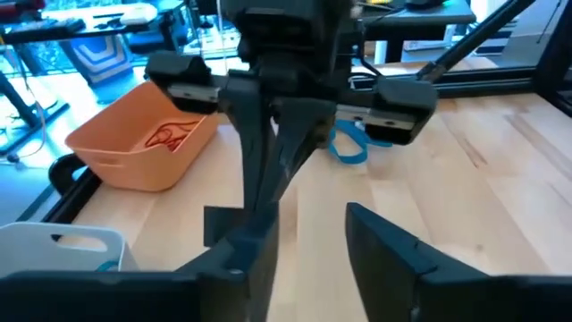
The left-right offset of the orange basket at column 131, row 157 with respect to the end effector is 196 millimeters to the left.
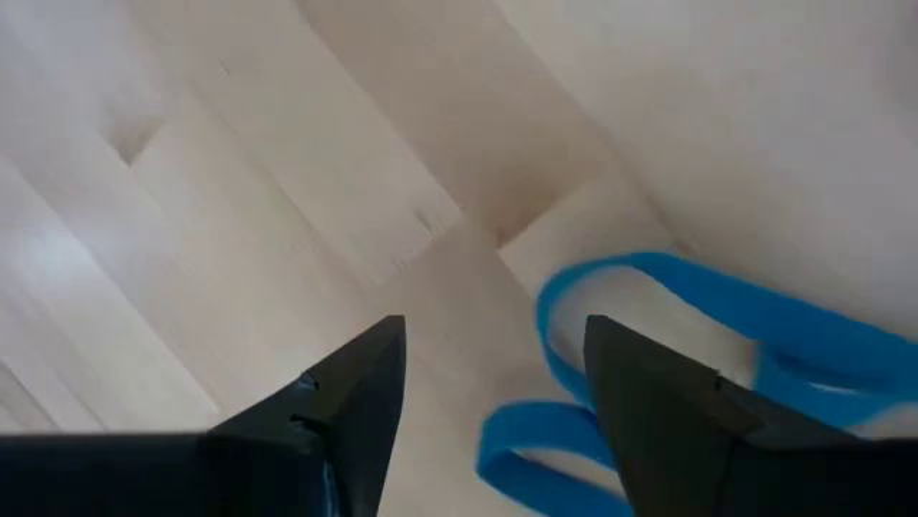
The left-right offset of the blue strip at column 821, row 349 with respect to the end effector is 93 millimeters to the right.
